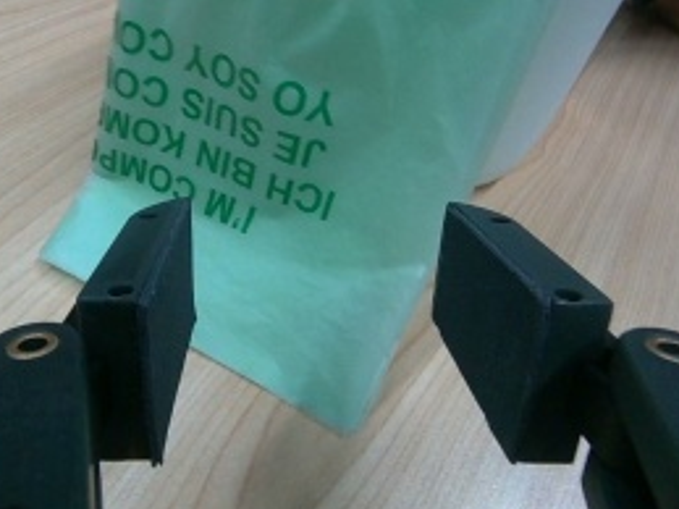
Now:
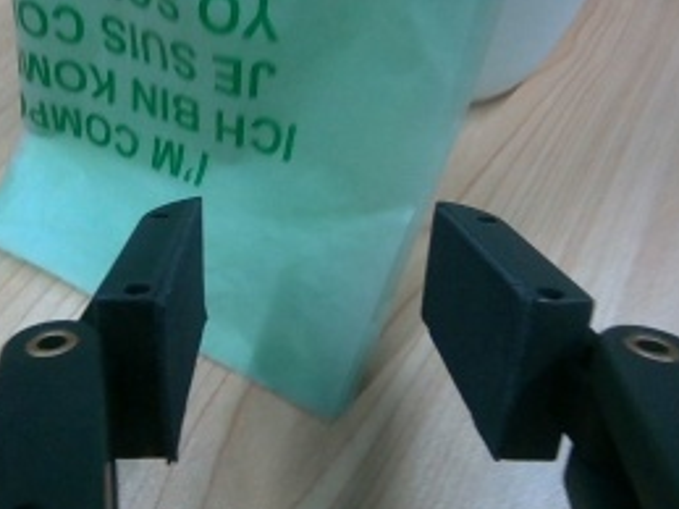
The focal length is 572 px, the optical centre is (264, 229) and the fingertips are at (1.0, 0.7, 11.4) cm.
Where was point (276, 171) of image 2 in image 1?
[313, 227]
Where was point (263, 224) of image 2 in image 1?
[298, 269]
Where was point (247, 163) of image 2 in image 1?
[289, 219]
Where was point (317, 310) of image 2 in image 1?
[339, 342]
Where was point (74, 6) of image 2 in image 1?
[163, 78]
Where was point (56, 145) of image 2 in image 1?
[119, 187]
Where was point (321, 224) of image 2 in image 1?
[348, 272]
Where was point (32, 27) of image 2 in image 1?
[123, 89]
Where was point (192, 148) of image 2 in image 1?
[243, 201]
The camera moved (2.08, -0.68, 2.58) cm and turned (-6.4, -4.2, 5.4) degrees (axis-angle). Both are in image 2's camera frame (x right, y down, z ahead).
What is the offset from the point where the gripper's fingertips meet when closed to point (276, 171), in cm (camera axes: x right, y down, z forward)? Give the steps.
In image 1: (313, 227)
Lens distortion: small
With the camera's turn undone = (313, 227) rotated by (6.4, 4.2, -5.4) degrees = (353, 156)
Shift in x = 353 - 276 = 77 px
Pixels from centre = 353 - 264 = 89 px
Depth = (focal length * move right - pixels from centre * move ahead) / shift = (572 * 2.08 - 89 * 2.58) / 77 = (1189.76 - 229.62) / 77 = 960.14 / 77 = 12.5 cm
Right of the camera = (x - centre x) * depth / focal length = (276 - 264) * 12.5 / 572 = 0.3 cm
Down from the camera = (y - centre y) * depth / focal length = (171 - 229) * 12.5 / 572 = -1.3 cm
From the fingertips = (right, down, depth) - fingertips = (0.3, -1.3, 12.5) - (1.0, 0.7, 11.4) = (-0.7, -2.0, 1.1) cm
Between the fingers? no
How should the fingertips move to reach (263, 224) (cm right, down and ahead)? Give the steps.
In image 1: (298, 269)
Lens distortion: small
With the camera's turn undone = (298, 269) rotated by (6.4, 4.2, -5.4) degrees = (341, 200)
Shift in x = 341 - 263 = 78 px
Pixels from centre = 341 - 264 = 77 px
Depth = (focal length * move right - pixels from centre * move ahead) / shift = (572 * 2.08 - 77 * 2.58) / 78 = (1189.76 - 198.66) / 78 = 991.1 / 78 = 12.7 cm
Right of the camera = (x - centre x) * depth / focal length = (263 - 264) * 12.7 / 572 = 0.0 cm
Down from the camera = (y - centre y) * depth / focal length = (224 - 229) * 12.7 / 572 = -0.1 cm
From the fingertips = (right, down, depth) - fingertips = (0.0, -0.1, 12.7) - (1.0, 0.7, 11.4) = (-1.0, -0.8, 1.3) cm
Between the fingers? no
